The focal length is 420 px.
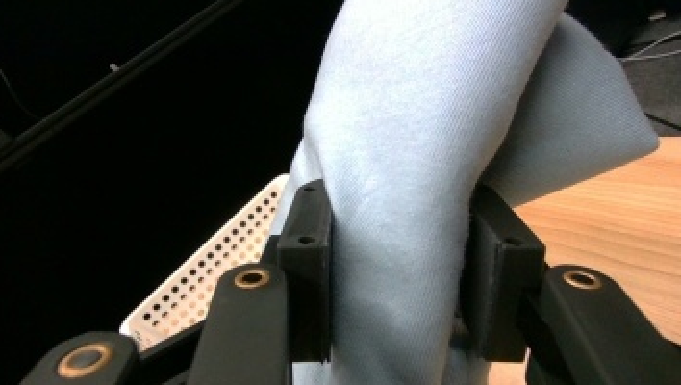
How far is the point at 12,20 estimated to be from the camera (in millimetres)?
940

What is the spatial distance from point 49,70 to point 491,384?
114.6cm

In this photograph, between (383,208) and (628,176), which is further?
(628,176)

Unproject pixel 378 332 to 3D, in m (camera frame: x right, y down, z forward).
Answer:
(0.007, 0.027, 0.079)

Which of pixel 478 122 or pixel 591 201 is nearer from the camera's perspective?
pixel 478 122

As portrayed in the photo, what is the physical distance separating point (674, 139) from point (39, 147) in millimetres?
1176

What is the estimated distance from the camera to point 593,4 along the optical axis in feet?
4.97

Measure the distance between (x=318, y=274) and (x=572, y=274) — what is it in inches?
1.72

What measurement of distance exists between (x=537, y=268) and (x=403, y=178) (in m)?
0.03

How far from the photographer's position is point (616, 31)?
64.66 inches

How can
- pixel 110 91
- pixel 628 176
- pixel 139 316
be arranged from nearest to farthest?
pixel 628 176, pixel 139 316, pixel 110 91

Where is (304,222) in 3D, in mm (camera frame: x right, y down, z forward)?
(-7, 6, 82)

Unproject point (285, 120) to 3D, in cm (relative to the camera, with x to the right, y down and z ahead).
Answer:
(-17.3, -22.9, 133.2)

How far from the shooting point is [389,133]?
0.09 meters

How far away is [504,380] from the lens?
0.869 feet

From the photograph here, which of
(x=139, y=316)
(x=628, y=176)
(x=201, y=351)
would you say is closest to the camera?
(x=201, y=351)

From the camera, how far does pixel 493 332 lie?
7.7 centimetres

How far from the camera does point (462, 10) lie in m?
0.08

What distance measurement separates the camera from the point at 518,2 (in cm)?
7.6

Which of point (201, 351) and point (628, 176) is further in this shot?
point (628, 176)

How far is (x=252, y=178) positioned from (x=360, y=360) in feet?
4.13

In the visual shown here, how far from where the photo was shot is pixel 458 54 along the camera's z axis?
79 millimetres

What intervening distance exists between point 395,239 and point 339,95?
1.50 inches
